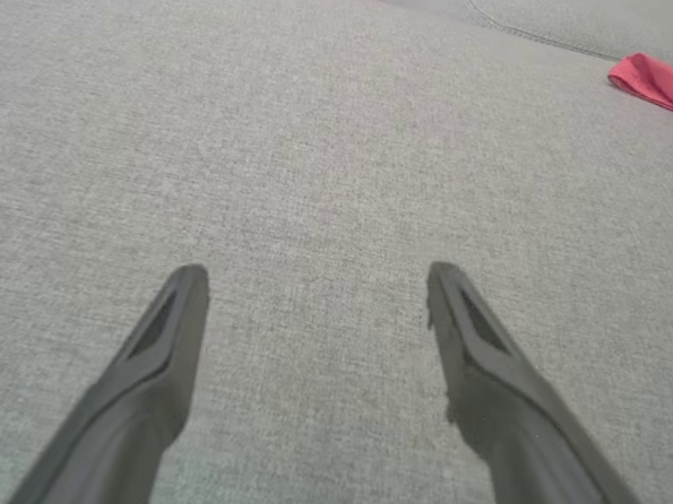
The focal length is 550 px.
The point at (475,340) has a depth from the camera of 9.1 cm.
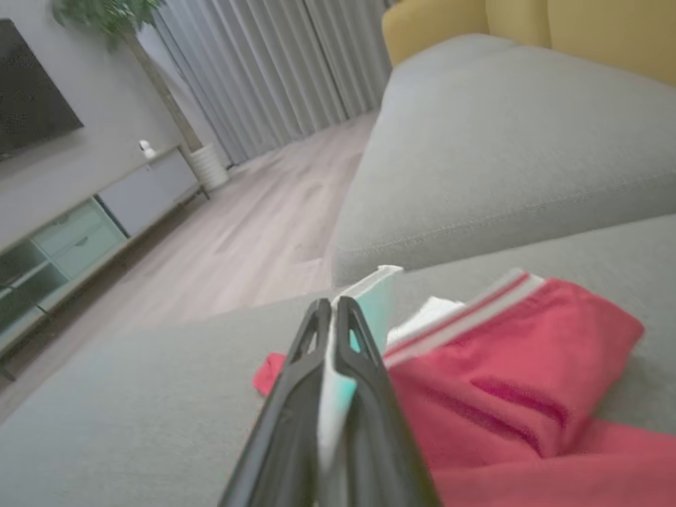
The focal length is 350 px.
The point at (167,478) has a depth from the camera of 22.3 cm.
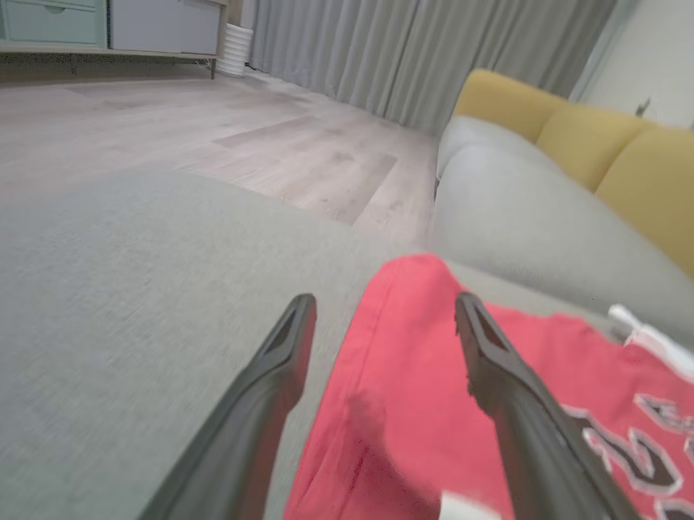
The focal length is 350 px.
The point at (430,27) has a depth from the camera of 304.7 cm.
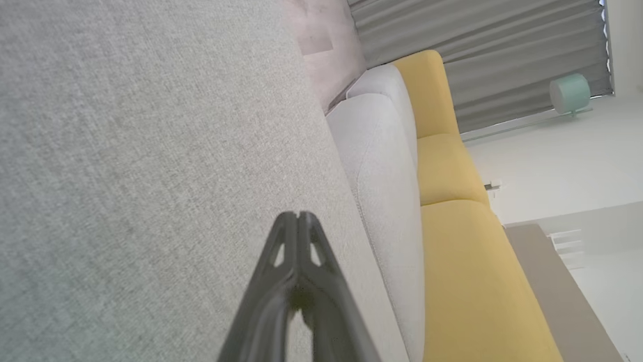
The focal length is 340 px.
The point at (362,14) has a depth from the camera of 339.9 cm.
